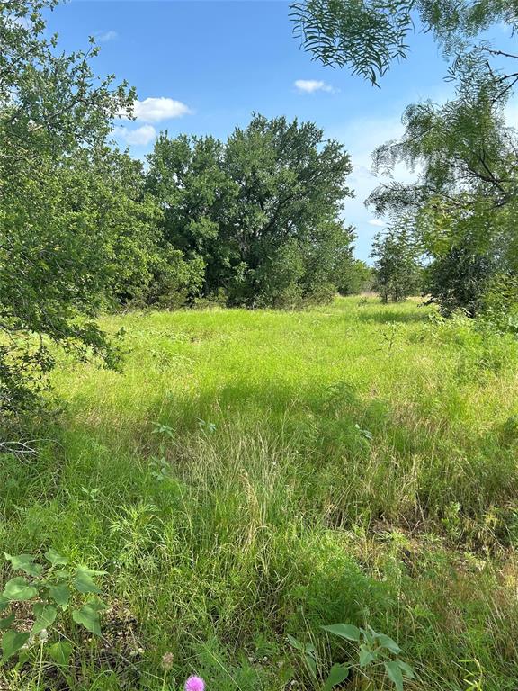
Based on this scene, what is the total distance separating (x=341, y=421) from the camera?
372cm

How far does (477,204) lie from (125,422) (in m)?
3.53

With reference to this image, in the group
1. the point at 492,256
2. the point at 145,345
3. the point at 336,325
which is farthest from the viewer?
the point at 336,325

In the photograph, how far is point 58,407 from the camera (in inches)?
167

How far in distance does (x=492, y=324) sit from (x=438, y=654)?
7.00 meters

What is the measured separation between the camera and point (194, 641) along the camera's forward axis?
66.5 inches

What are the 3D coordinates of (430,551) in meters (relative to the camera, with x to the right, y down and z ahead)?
(0.95, 1.14, 2.25)

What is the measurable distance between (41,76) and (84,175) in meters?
1.17

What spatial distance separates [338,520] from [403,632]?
1.00 m

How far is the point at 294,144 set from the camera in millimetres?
28422

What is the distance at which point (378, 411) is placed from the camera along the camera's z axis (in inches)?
155

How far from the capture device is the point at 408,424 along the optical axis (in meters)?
3.85

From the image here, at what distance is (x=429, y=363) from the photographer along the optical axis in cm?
600

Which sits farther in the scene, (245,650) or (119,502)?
(119,502)

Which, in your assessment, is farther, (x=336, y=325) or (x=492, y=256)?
(x=336, y=325)

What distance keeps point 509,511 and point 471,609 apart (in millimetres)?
1253

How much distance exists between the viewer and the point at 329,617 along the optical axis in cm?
175

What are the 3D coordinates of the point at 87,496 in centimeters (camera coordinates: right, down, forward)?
(-110, 97, 261)

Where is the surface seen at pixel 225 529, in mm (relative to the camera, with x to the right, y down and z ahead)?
(-186, 1016, 2244)

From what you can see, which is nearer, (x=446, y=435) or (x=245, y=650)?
(x=245, y=650)

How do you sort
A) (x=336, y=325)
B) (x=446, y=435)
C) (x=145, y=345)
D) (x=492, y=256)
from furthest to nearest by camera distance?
(x=336, y=325)
(x=145, y=345)
(x=446, y=435)
(x=492, y=256)

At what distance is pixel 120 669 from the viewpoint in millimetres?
1611

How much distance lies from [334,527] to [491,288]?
16.9 feet
